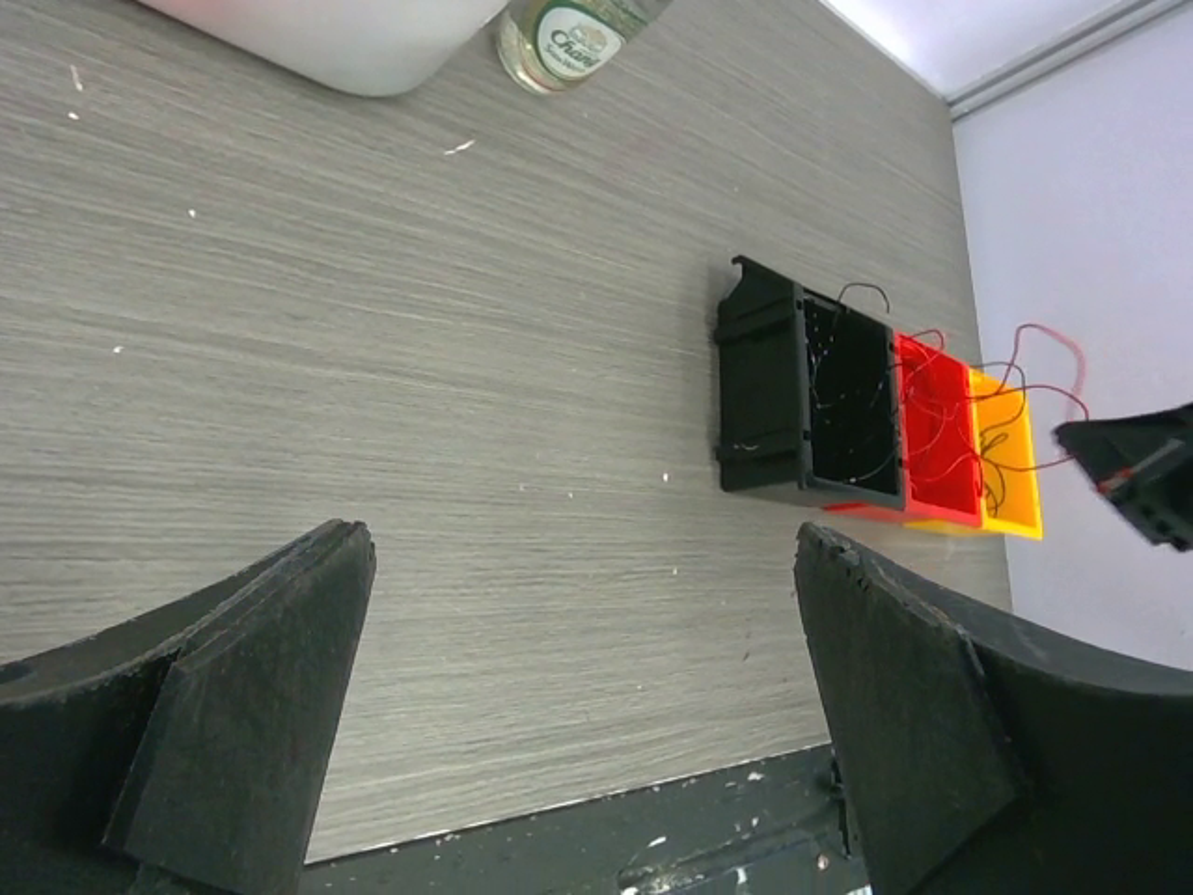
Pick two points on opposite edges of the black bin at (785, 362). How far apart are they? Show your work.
Real span ~ 13.1 cm
Opposite edges: (720, 386), (893, 380)
Span in pixels = sqrt((893 - 720)**2 + (386 - 380)**2) = 173 px
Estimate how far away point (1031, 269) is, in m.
0.845
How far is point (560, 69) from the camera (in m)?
0.441
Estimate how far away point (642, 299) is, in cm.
50.1
